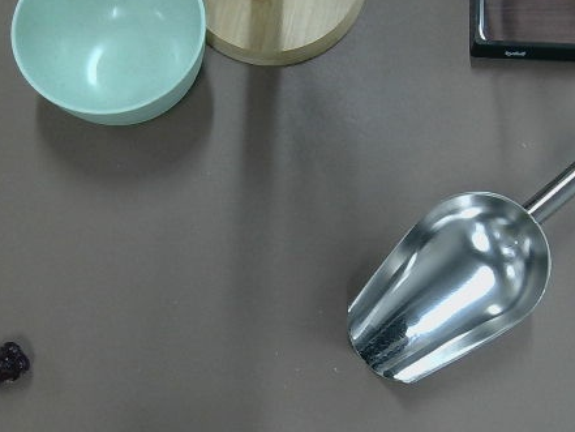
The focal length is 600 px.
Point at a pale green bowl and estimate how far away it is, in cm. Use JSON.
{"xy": [112, 58], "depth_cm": 46.6}
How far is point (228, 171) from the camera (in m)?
0.458
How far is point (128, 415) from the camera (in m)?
0.424
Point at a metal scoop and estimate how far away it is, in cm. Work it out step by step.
Pixel: (466, 274)
Edge pixels: (453, 197), (544, 288)
Apparent span = √((544 - 453)² + (288 - 197)²) = 129 px
True span ≈ 8.7 cm
Depth = focal length · true span / apparent span = 600 · 8.7 / 129 = 40.5 cm
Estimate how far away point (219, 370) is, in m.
0.431
